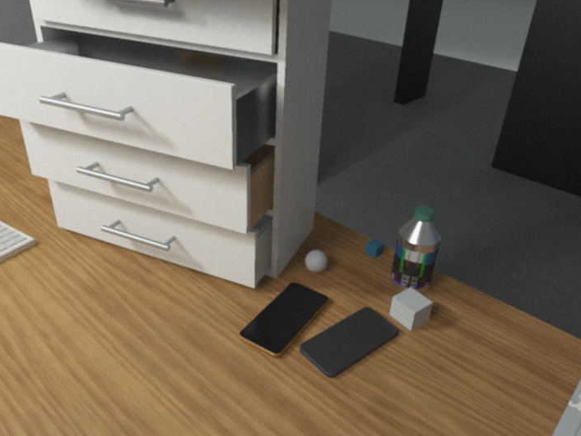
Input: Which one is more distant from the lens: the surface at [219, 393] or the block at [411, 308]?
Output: block at [411, 308]
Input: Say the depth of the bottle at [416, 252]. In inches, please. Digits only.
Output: 32.2
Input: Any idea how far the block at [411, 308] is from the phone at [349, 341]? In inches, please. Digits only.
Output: 4.4
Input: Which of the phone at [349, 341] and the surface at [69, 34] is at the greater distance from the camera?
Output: surface at [69, 34]
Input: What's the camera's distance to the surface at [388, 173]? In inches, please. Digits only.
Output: 109.6
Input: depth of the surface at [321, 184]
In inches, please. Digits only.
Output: 103.5
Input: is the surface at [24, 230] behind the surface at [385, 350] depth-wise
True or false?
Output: true
